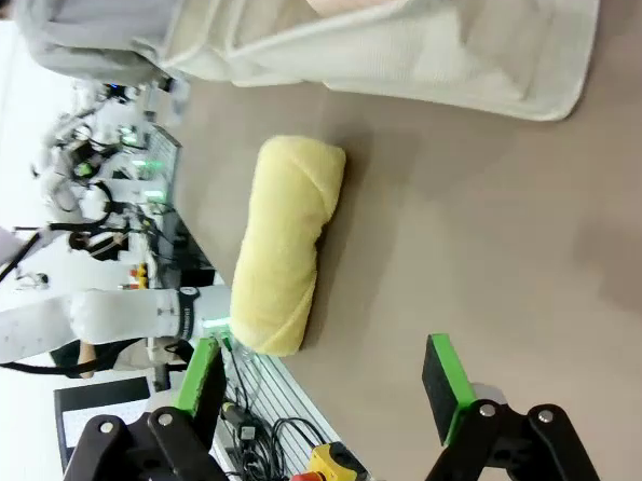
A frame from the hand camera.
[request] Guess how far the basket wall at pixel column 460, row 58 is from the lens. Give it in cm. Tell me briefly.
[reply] 15 centimeters, roughly.
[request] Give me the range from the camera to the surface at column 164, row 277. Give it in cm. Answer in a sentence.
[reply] It's about 185 centimeters away.
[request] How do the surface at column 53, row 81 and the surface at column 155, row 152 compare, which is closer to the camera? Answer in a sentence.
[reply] It's the surface at column 155, row 152.
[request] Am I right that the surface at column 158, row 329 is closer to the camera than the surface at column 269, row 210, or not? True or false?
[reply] False
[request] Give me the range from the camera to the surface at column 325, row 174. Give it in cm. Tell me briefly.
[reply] About 33 centimeters from the camera.
